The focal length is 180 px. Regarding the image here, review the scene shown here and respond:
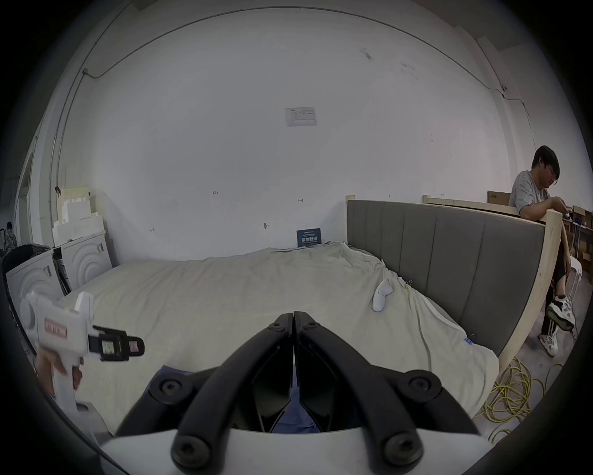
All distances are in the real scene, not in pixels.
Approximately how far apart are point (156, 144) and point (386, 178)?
191.8 cm

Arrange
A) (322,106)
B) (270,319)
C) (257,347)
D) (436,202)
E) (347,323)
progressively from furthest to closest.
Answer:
(436,202)
(322,106)
(270,319)
(347,323)
(257,347)

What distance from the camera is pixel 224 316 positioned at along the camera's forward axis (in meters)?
0.509

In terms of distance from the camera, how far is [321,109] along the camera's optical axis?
3.569 ft

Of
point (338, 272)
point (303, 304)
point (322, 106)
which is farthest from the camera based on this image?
point (322, 106)

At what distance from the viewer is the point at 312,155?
1170 millimetres

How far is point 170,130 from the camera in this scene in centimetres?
98.6

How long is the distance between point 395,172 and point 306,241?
945 mm

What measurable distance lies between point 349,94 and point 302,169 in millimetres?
778

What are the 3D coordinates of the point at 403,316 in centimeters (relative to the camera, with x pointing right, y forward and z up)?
(30.4, 40.8, -22.3)

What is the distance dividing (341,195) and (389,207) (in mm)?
634

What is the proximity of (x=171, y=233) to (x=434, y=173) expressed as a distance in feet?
7.825

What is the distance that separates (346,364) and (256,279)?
0.756 metres

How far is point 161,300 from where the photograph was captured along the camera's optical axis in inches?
22.83

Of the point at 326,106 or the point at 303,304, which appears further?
the point at 326,106

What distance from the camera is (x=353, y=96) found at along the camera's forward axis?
1.068m

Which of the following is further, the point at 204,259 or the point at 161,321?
the point at 204,259

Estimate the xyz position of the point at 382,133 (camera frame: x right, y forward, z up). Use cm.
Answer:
(70.1, 116.3, 85.6)

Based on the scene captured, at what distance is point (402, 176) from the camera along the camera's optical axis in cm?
126.4

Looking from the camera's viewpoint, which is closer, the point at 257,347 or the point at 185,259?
the point at 257,347

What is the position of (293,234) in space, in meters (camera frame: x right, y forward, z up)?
(-0.022, 1.279, 0.027)

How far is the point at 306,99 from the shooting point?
105.7 centimetres

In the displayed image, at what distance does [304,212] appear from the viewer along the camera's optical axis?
49.39 inches
